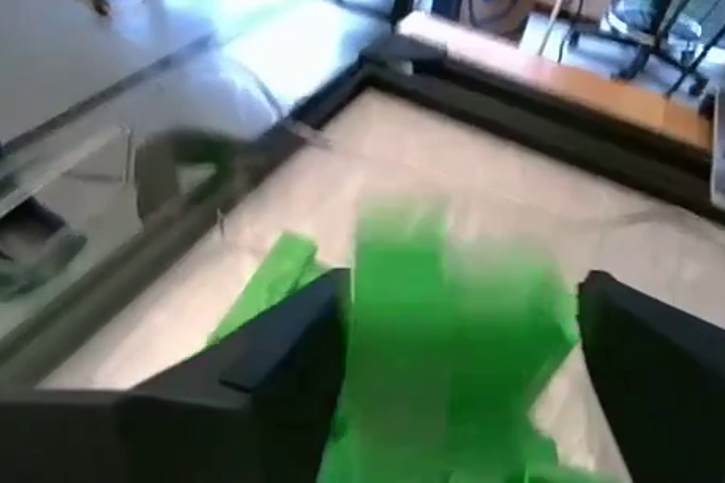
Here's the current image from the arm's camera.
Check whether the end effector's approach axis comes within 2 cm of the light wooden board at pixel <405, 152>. nope
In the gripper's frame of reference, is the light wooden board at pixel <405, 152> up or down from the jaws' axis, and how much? 3.8 cm down
